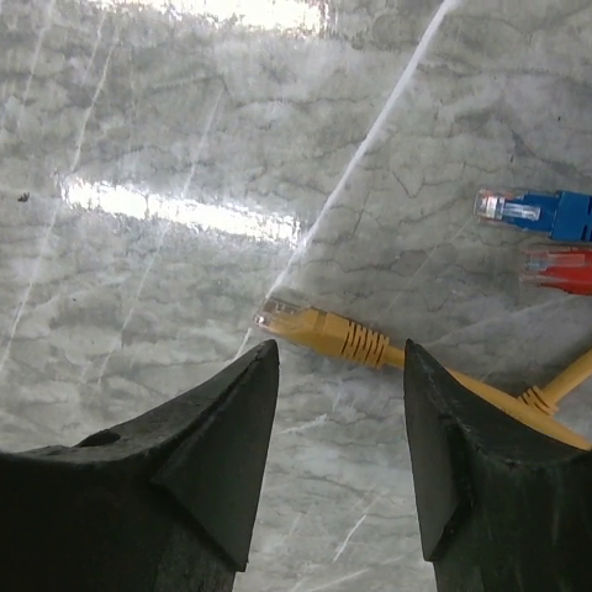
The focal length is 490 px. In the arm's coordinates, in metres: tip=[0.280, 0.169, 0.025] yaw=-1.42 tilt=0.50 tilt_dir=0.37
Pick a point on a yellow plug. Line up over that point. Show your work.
Yellow plug: pixel (334, 336)
Spot straight below the gripper: (339, 349)
Offset right in the picture ≈ -0.001 m
Offset up in the picture ≈ 0.004 m
Picture right, in the arm's axes = (cos(yaw), sin(yaw)) = (cos(-1.42), sin(-1.42)) = (0.150, -0.989)
Picture up, in the arm's axes = (-sin(yaw), cos(yaw)) = (0.989, 0.150)
Move = offset right · picture right + offset up · picture up = -0.001 · (0.150, -0.989) + 0.004 · (0.989, 0.150) = (0.004, 0.002) m
New position = tip + move = (0.280, 0.169) + (0.004, 0.002) = (0.284, 0.171) m
Length of the move = √(0.004² + 0.002²) = 0.004 m
Lined up already (within 0.02 m)? 0.004 < 0.02, so yes
